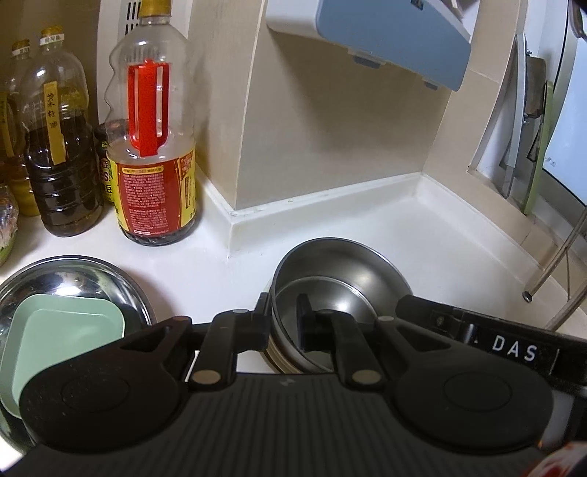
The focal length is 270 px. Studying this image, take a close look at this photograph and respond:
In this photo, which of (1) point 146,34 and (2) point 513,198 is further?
(2) point 513,198

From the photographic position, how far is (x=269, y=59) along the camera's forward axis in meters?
0.219

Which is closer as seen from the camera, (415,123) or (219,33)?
(219,33)

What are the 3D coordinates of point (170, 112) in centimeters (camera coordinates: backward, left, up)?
(-25.4, 12.4, 12.9)

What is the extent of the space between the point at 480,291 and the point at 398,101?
34.7 centimetres

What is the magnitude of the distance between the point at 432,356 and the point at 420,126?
515 millimetres

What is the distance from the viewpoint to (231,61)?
0.786 feet

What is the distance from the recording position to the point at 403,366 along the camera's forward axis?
6.5cm

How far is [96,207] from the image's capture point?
330mm

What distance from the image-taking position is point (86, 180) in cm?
29.7

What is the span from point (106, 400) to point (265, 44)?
267mm

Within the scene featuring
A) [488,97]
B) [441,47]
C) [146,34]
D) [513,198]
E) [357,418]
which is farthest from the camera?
[513,198]

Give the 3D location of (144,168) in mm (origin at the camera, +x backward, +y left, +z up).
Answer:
(-253, 149, 67)

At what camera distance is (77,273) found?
21.6 centimetres

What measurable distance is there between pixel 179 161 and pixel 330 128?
186mm

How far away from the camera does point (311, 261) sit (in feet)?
0.693

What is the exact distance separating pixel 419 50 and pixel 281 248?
0.300 metres

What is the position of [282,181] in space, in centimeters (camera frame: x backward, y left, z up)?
(-33.4, 0.5, 6.3)

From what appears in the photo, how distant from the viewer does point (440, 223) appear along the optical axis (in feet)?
1.717

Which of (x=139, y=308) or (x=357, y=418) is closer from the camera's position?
(x=357, y=418)

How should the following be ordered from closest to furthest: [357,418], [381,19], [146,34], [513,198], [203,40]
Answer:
[357,418], [381,19], [146,34], [203,40], [513,198]

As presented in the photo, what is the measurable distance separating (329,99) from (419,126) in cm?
26.6

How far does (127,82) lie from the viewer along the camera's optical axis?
0.674ft
